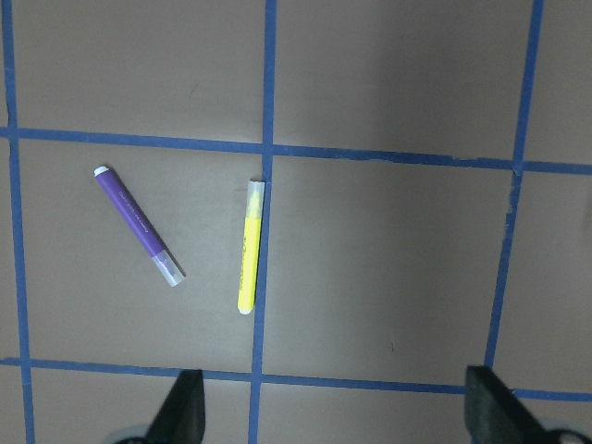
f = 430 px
For this image, determine the depth of point (475, 154). [millimeters] Leave out the unit.
Answer:
410
Work out how far point (103, 136) is from the camera's viewpoint. [millimeters] Leave out the unit.
Answer:
407
Can you tell how far point (541, 181) is from the camera? [millimeters] Leave out the unit.
Answer:
415
How far is point (58, 218) from me, looking through this camera? [millimeters] Leave out the unit.
Answer:
422
